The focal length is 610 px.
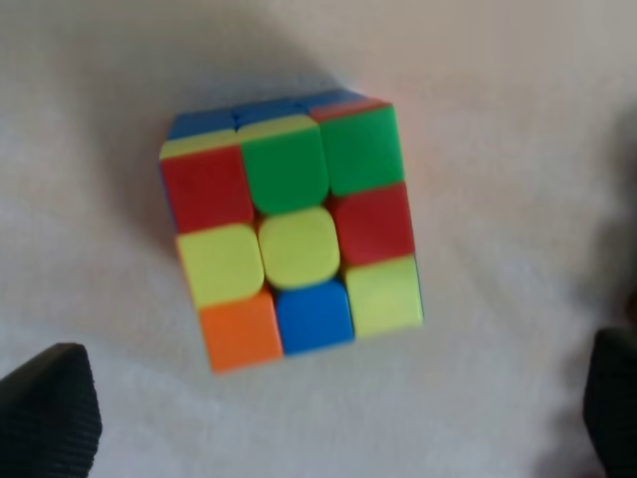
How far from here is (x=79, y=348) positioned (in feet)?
0.38

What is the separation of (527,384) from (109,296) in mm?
163

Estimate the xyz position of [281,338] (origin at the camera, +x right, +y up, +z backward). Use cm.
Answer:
(-1.0, -2.6, -15.8)

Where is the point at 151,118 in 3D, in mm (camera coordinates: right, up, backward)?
(-51, 37, -185)

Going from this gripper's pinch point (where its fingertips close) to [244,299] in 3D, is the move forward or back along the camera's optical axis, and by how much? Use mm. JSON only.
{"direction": "forward", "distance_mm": 32}

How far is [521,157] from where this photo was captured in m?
0.21

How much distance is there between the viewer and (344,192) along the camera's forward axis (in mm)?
149

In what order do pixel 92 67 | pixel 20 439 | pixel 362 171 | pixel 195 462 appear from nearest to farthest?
pixel 20 439, pixel 362 171, pixel 92 67, pixel 195 462

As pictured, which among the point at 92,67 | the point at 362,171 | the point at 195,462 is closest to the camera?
the point at 362,171

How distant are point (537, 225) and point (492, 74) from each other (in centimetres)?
5.8

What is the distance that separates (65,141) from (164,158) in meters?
0.06

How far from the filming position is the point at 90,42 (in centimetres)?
17.5

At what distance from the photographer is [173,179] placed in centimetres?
14.1

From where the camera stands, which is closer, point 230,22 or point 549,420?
point 230,22

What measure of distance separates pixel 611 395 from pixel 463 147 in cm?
11.3

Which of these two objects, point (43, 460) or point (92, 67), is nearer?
point (43, 460)

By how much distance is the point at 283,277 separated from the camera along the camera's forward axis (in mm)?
153

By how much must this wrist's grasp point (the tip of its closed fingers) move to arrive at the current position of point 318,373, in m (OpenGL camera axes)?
(-0.005, -0.022, -0.104)

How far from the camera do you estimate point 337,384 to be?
0.23 metres

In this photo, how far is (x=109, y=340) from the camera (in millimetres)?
204

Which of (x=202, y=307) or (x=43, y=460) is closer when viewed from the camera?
(x=43, y=460)

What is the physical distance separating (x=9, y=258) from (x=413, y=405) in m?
0.15

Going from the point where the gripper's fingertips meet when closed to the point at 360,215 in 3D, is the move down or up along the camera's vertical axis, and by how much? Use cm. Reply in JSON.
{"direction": "up", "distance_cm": 3.4}

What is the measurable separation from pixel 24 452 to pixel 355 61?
143 millimetres

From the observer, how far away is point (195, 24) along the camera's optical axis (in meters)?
0.18

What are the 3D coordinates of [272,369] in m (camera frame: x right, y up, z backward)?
(-0.018, -0.047, -0.219)

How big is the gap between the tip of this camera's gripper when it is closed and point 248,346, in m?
0.04
